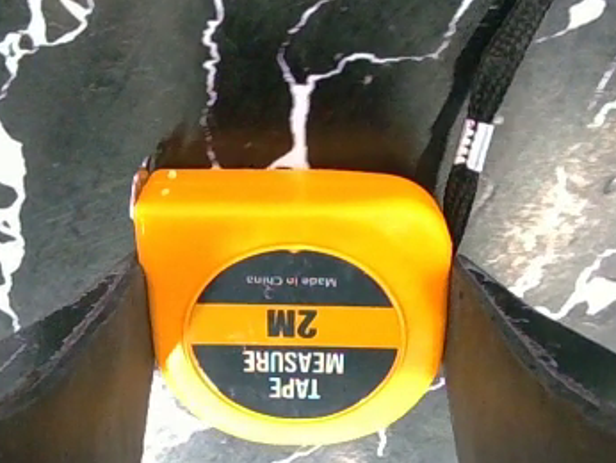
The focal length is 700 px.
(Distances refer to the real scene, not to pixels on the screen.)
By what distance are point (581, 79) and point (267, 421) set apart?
92 mm

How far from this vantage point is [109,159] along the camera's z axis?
0.464ft

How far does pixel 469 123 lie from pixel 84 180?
7.9 centimetres

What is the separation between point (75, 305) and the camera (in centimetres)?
11.3

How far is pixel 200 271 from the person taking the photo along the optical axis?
131 millimetres

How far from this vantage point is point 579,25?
13.0 cm

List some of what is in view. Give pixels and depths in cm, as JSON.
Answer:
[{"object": "orange tape measure", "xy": [292, 330], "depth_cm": 13.5}]

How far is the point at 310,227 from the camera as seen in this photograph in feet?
0.420

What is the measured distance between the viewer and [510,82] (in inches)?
5.30

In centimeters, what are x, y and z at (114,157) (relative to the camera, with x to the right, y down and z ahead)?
(-3.9, -1.5, 14.1)

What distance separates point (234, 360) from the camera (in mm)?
138

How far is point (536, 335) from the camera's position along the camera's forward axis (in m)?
0.099

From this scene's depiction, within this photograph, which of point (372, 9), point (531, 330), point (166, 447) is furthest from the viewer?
point (166, 447)

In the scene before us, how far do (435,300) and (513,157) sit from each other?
3.4cm

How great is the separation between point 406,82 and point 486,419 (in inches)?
2.49

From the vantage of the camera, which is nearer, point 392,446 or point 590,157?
point 590,157

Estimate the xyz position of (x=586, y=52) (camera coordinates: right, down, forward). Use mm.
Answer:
(54, -35, 132)

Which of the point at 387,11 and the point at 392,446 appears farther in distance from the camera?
the point at 392,446
